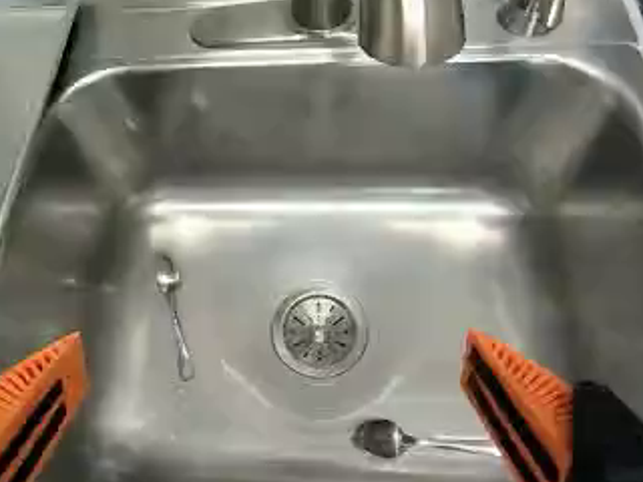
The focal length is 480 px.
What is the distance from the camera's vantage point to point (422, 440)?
52.6 centimetres

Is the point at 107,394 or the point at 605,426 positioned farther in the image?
the point at 107,394

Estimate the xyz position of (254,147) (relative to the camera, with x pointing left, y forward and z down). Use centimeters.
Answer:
(8.1, 56.2, -11.0)

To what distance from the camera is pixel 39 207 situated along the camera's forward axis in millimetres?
420

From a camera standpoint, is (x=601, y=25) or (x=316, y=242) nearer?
(x=601, y=25)

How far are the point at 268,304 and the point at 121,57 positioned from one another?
321mm

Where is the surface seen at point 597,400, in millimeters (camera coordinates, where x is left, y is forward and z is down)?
(-72, 136, 42)

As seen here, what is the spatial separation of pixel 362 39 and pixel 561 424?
7.40 inches

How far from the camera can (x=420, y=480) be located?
0.511 m

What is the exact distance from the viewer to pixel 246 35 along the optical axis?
0.465 meters

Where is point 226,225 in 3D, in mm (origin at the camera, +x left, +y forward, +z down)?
(124, 610, -19)

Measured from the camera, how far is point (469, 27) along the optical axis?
1.564ft

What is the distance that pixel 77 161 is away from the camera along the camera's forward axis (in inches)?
18.81

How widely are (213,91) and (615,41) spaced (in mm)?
382

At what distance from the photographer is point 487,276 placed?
0.592 meters

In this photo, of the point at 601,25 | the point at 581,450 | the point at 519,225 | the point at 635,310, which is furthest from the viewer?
the point at 519,225

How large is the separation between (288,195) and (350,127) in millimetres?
126

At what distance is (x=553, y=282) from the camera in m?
0.541

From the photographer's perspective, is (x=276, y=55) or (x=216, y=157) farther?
(x=216, y=157)

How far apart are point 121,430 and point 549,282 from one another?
49.3cm

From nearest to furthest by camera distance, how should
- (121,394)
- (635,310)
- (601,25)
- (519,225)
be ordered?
1. (635,310)
2. (601,25)
3. (121,394)
4. (519,225)

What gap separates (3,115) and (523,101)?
510mm

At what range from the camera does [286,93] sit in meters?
0.492
